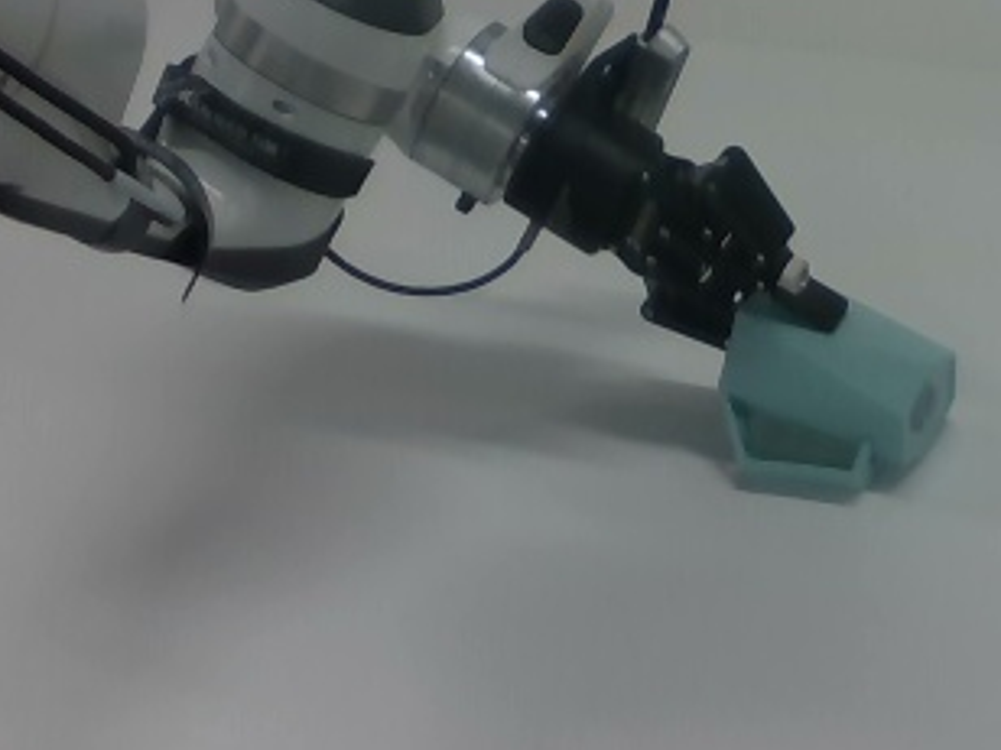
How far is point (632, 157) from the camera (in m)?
1.006
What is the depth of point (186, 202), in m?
0.896
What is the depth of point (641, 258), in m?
1.031
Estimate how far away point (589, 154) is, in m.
1.003
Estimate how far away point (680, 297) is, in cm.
105.9
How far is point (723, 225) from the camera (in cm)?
101.7
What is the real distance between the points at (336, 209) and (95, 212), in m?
0.155
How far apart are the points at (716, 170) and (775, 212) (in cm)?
4.3
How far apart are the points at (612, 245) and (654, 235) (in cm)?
4.1
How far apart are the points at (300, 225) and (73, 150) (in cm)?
18.6
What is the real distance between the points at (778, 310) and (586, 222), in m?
0.110
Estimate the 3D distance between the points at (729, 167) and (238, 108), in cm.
24.1
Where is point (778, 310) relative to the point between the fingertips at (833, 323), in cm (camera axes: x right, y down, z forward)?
-2.9, -0.7, 0.0
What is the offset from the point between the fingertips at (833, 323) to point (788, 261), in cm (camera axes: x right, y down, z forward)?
-2.4, -3.2, -0.8
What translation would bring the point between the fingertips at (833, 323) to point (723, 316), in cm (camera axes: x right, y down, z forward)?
-5.7, -0.2, 1.7
